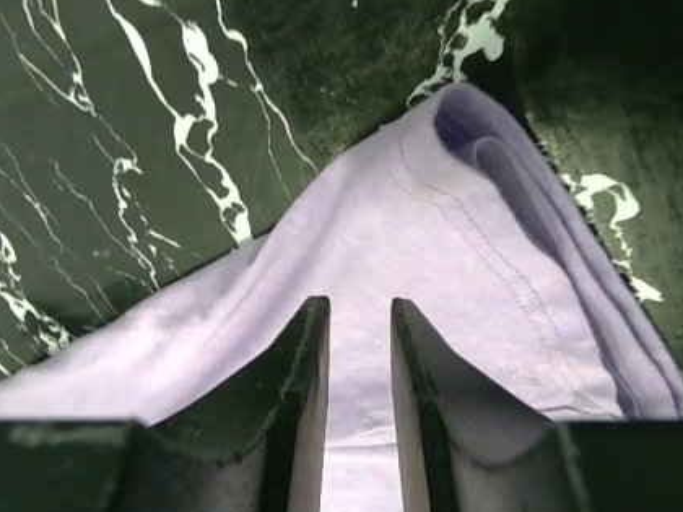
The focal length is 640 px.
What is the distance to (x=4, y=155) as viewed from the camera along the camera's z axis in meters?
0.31

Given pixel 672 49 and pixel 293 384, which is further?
pixel 672 49

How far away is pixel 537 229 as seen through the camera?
7.09 inches

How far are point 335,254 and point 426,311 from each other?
0.04 m

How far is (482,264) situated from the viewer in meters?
0.19

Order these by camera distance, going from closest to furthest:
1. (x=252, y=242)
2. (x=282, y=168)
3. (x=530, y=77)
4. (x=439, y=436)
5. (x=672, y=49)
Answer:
1. (x=439, y=436)
2. (x=672, y=49)
3. (x=530, y=77)
4. (x=282, y=168)
5. (x=252, y=242)

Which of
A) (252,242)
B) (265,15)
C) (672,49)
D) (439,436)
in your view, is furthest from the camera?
(252,242)

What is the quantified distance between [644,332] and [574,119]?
69mm

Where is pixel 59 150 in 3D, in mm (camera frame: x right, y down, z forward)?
(-126, -47, 286)

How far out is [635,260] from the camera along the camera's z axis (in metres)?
0.18

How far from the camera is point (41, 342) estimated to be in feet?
1.35

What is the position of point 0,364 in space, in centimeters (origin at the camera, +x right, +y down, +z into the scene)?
(-24.6, 7.8, 47.0)

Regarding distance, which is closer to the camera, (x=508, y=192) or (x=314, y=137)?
(x=508, y=192)

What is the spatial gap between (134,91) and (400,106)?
11.1 centimetres

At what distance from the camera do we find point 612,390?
198 mm

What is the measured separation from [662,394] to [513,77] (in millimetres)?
108

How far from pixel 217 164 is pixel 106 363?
0.573 ft

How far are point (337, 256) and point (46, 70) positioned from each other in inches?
5.74

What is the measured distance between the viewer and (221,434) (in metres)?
0.07

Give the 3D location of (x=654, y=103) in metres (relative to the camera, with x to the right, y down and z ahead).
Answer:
(0.077, -0.037, 0.151)

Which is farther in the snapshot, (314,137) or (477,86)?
(314,137)

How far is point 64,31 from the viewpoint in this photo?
241 millimetres

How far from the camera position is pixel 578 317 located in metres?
0.19
